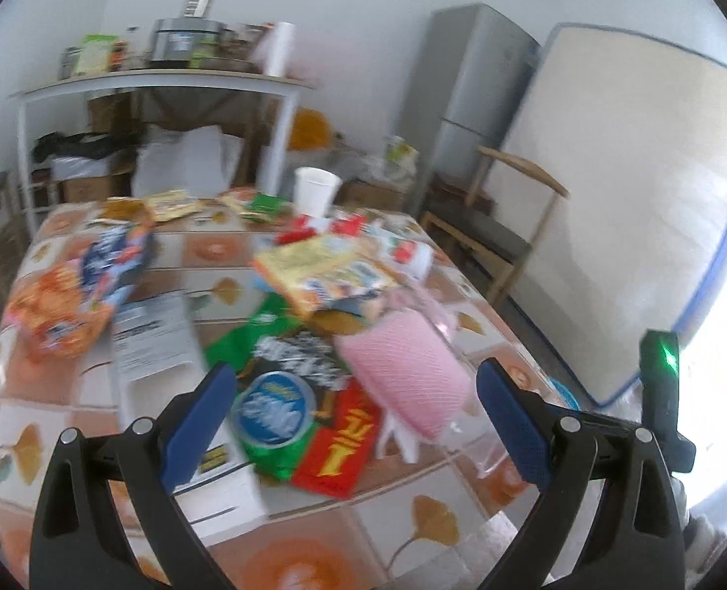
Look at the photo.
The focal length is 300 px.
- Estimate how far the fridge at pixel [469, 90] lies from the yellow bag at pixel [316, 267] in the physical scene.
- 186 centimeters
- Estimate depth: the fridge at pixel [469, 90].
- 147 centimeters
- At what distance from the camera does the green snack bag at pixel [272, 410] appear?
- 19 centimeters
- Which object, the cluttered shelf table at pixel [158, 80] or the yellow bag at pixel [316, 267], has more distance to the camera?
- The cluttered shelf table
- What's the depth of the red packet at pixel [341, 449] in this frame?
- 18 centimeters
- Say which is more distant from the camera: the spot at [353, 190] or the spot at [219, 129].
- The spot at [353, 190]
